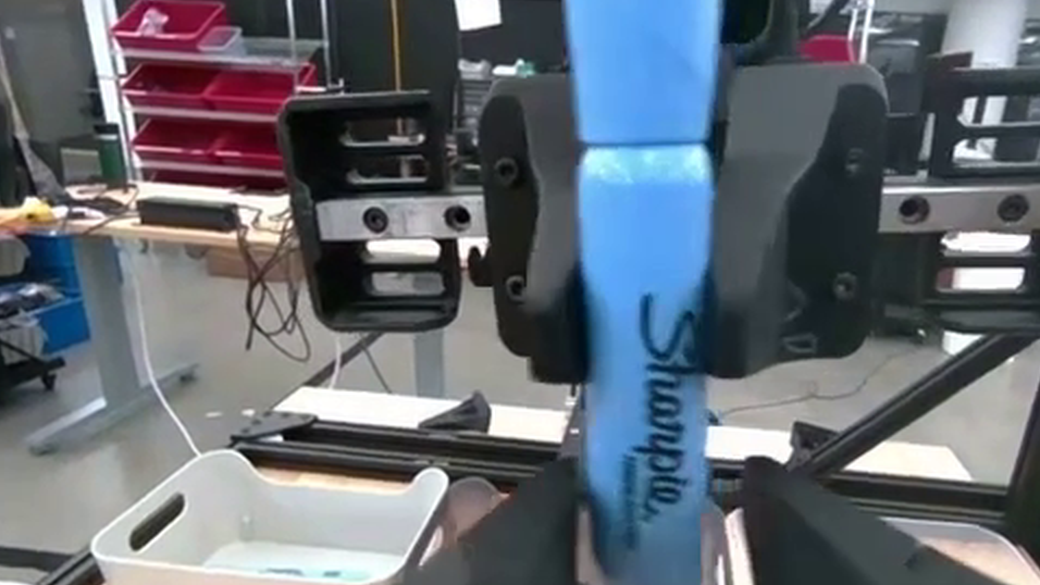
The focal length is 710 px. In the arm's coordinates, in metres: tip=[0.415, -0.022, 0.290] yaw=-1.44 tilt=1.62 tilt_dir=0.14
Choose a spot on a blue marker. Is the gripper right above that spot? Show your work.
Blue marker: at (642, 16)
Going straight down, the gripper lands at: (666, 494)
Gap right in the picture ≈ -0.010 m
Gap up in the picture ≈ -0.016 m (measured parallel to the ground, though from here the point appears above the landing spot)
Picture right, in the arm's axes = (cos(yaw), sin(yaw)) = (cos(-1.44), sin(-1.44)) = (0.130, -0.991)
Picture up, in the arm's axes = (-sin(yaw), cos(yaw)) = (0.991, 0.130)
Move = gap right · picture right + gap up · picture up = -0.010 · (0.130, -0.991) + (-0.016) · (0.991, 0.130) = (-0.017, 0.008) m
Goal = tip + move = (0.415, -0.022) + (-0.017, 0.008) = (0.398, -0.014) m
Distance to move = √((-0.017)² + 0.008²) = 0.019 m
Lined up (within 0.02 m)? 0.019 < 0.02, so yes
